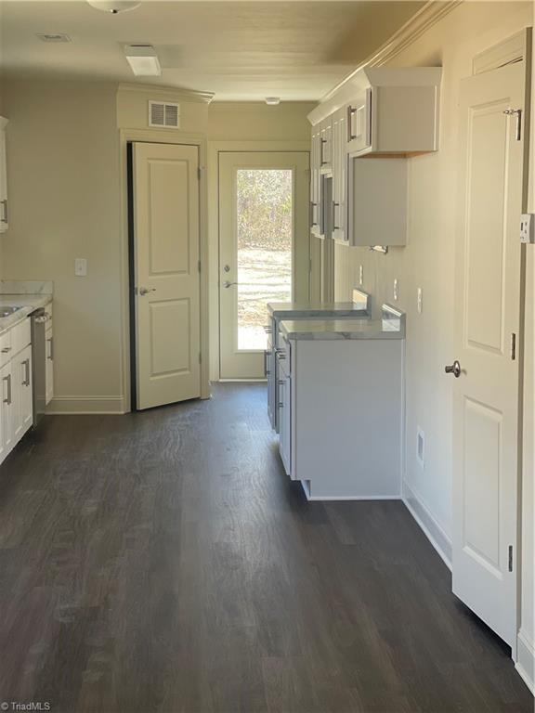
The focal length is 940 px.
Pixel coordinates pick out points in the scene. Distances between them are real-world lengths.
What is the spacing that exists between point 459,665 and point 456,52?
243 centimetres

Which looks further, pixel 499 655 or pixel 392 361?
pixel 392 361

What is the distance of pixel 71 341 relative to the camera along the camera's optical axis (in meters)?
7.22

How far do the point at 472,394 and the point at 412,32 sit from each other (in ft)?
6.74

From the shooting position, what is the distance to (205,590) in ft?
12.2

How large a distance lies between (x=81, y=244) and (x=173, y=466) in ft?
7.53

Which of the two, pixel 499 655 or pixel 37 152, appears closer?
pixel 499 655

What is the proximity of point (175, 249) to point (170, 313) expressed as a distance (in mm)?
510

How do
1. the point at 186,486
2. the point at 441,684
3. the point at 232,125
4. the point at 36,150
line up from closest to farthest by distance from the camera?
the point at 441,684
the point at 186,486
the point at 36,150
the point at 232,125

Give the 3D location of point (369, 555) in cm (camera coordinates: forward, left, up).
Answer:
(412, -45, -88)

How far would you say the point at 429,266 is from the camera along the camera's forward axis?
4289 millimetres

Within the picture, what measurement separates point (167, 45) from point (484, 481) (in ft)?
10.5

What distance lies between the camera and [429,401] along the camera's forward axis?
4363mm

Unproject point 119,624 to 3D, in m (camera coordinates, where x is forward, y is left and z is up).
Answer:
(3.40, 0.54, -0.97)

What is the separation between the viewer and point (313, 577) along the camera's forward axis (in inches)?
152

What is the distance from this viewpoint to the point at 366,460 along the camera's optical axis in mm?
4926

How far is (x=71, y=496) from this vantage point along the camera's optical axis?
502cm

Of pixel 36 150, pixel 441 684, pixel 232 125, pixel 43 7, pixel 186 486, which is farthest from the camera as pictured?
pixel 232 125

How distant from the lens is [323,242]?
27.2 feet

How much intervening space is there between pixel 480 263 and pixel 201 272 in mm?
4545

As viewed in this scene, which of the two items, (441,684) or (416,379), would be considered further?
(416,379)

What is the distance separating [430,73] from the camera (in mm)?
4188

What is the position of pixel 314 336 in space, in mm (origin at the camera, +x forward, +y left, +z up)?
(4828, -242, 103)
